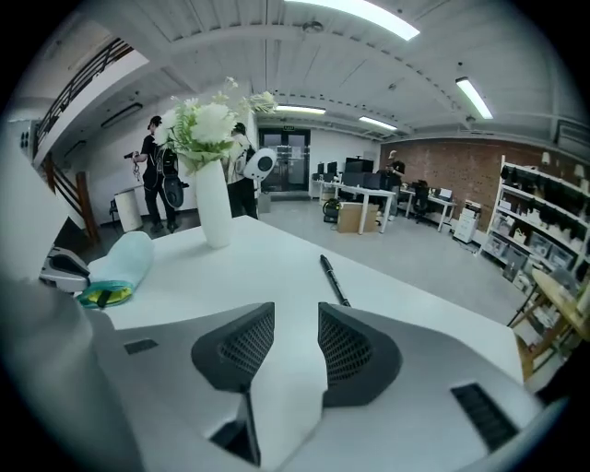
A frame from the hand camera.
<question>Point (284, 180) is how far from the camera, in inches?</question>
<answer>roughly 180.8 inches</answer>
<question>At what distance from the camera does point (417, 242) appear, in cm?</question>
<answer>roughly 198.3 centimetres</answer>
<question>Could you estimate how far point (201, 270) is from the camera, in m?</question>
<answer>roughly 0.230 metres</answer>
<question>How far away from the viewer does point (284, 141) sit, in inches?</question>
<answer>roughly 161.5 inches</answer>
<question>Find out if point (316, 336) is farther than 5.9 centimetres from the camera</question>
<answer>yes</answer>
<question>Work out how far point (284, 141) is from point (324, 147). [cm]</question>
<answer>roughly 137.8 centimetres</answer>
